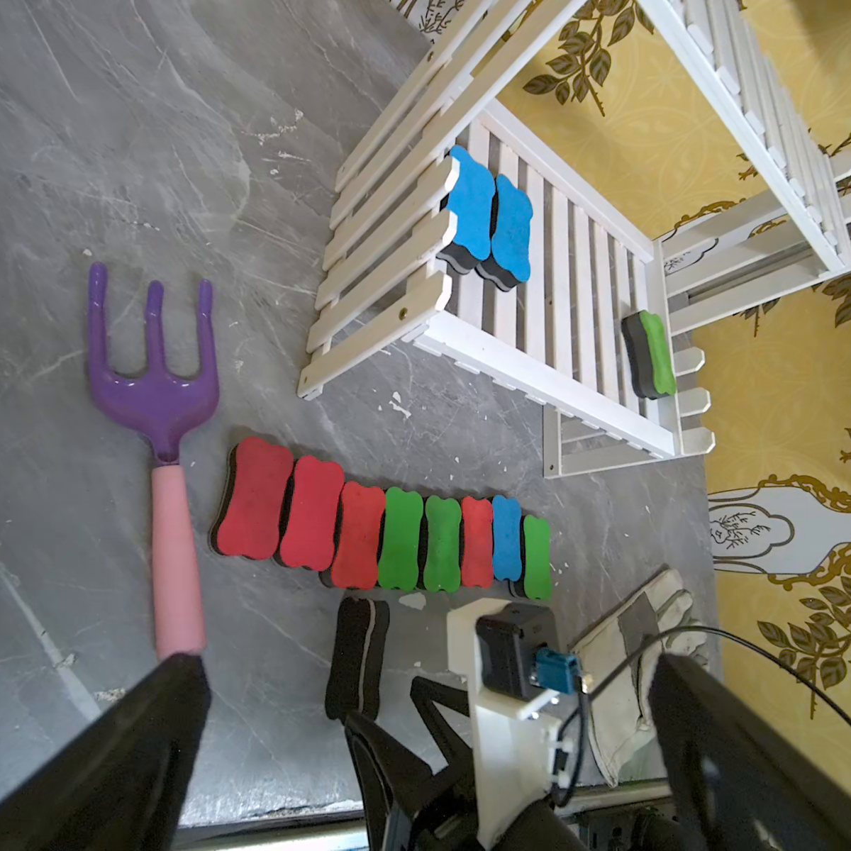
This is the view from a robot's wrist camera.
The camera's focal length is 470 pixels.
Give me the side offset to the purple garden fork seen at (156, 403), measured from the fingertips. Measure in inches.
Roughly 6.4 in to the left for the purple garden fork seen at (156, 403).
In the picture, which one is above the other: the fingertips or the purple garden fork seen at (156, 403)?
In the picture, the purple garden fork seen at (156, 403) is above the fingertips.
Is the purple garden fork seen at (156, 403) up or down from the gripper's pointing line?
In the gripper's own frame, the vertical direction toward the purple garden fork seen at (156, 403) is down.
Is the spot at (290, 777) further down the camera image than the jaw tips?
Yes.
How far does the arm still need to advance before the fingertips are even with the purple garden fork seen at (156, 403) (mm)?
That'd be 203 mm.
